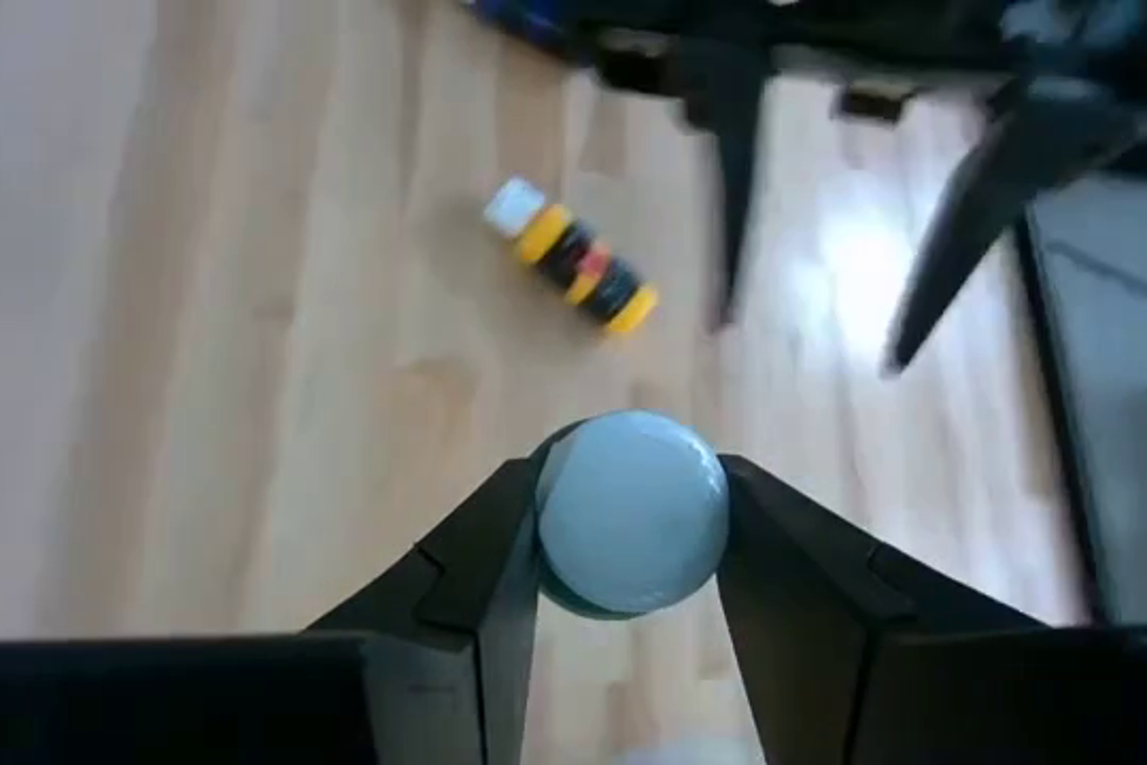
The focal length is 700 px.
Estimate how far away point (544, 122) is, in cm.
41.1
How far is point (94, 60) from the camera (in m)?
0.304
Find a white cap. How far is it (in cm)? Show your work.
Location: (515, 209)
Edge pixels: (495, 228), (532, 187)
Size in the image = sqrt((532 - 495)**2 + (228 - 187)**2) = 55 px
Actual size ~ 2.8 cm
Depth = focal length * actual size / size in the image = 700 * 2.8 / 55 = 35.6 cm
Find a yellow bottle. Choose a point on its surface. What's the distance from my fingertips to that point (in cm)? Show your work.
Where the fingertips would meet: pixel (644, 495), depth ~ 10.9 cm
Yellow bottle: pixel (561, 251), depth ~ 35.9 cm
Ahead = object depth - fingertip depth = 35.9 - 10.9 = 25.0 cm
Right of the fingertips ~ -1.8 cm
Down from the fingertips ~ -8.3 cm
Total distance = sqrt(ahead**2 + right**2 + down**2) = sqrt(25.0**2 + (-1.8)**2 + (-8.3)**2) = 26.4 cm
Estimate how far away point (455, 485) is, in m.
0.330
